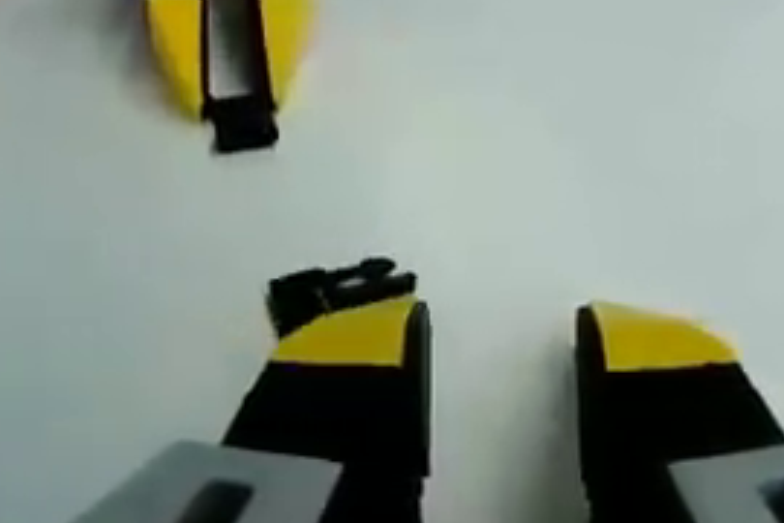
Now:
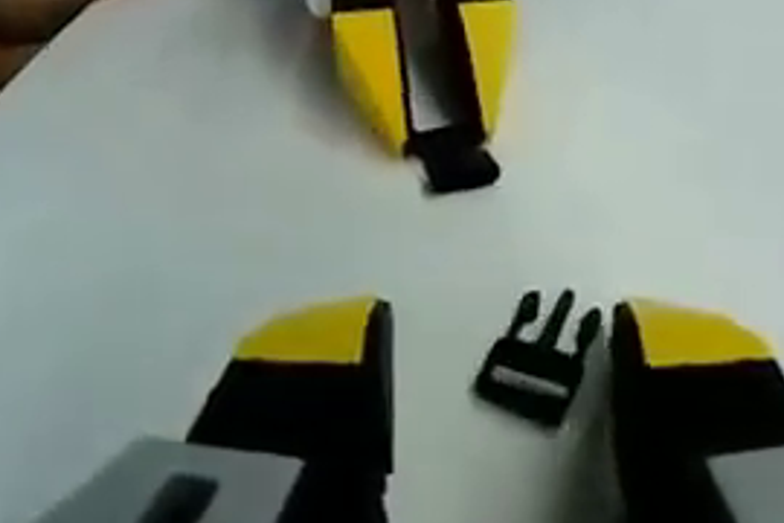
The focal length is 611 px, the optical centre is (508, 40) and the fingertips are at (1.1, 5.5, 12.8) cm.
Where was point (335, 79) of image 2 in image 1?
[151, 53]
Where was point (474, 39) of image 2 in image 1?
[269, 16]
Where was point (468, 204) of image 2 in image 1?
[251, 165]
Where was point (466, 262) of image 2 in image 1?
[246, 217]
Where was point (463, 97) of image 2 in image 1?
[258, 70]
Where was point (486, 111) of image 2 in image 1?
[276, 83]
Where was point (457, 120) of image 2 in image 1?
[253, 90]
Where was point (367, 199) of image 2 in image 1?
[165, 159]
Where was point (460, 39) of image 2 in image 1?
[257, 16]
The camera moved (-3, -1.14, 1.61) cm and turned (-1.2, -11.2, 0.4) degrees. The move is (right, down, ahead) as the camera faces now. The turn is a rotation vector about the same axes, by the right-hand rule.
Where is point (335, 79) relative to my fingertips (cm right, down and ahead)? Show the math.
Same point in image 1: (151, 53)
Lens distortion: too large to triangulate
Depth by eye ~ 22.5 cm
Right of the camera ~ -6.6 cm
Down from the camera ~ 1.5 cm
Offset = (right, down, depth) - fingertips = (-6.6, 1.5, 22.5) - (1.1, 5.5, 12.8) = (-7.7, -4.0, 9.7) cm
Is that point where the fingertips would close? no
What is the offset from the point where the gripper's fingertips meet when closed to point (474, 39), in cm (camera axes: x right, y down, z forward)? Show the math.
Same point in image 1: (269, 16)
Lens distortion: too large to triangulate
Depth by eye ~ 20.3 cm
Right of the camera = (x - centre x) * depth / focal length = (474 - 508) * 20.3 / 611 = -1.1 cm
Down from the camera = (y - centre y) * depth / focal length = (39 - 40) * 20.3 / 611 = 0.0 cm
Offset = (right, down, depth) - fingertips = (-1.1, 0.0, 20.3) - (1.1, 5.5, 12.8) = (-2.2, -5.5, 7.5) cm
Is that point where the fingertips would close? no
